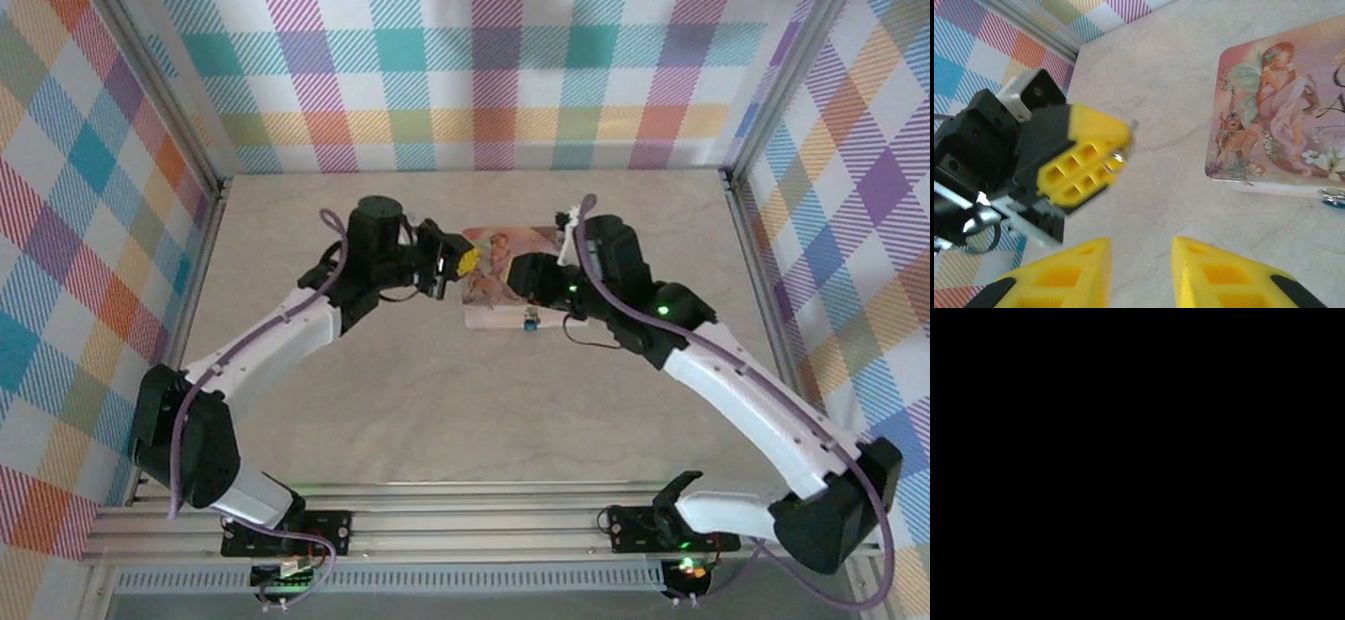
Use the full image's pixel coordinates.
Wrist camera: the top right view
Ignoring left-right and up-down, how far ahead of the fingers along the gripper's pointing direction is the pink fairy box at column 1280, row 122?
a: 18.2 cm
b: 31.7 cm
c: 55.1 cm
a
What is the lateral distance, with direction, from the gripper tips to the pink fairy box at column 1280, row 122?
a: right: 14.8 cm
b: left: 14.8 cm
a
